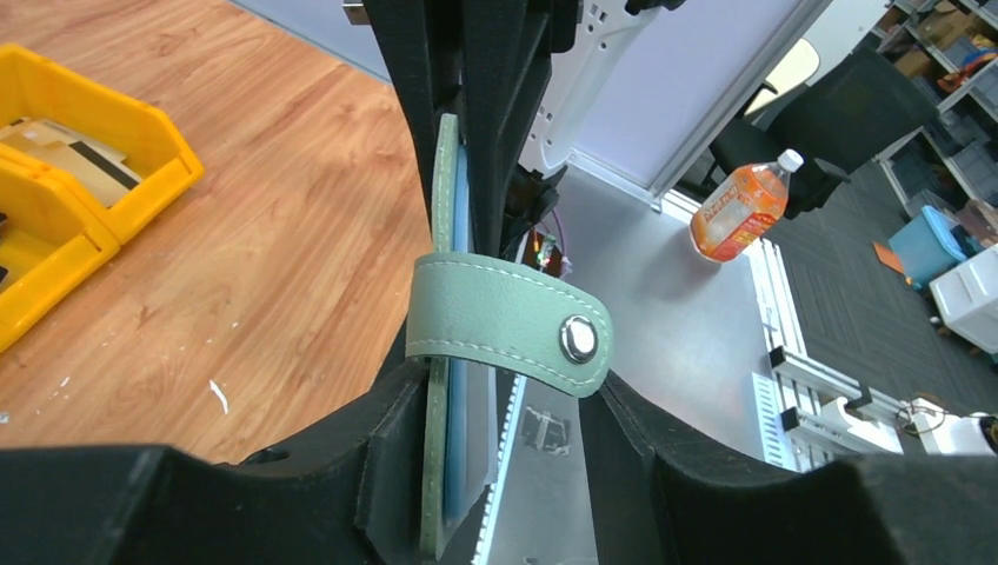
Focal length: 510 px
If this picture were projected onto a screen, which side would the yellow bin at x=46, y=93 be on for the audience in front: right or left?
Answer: Left.
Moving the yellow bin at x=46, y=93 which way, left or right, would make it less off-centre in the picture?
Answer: Right.
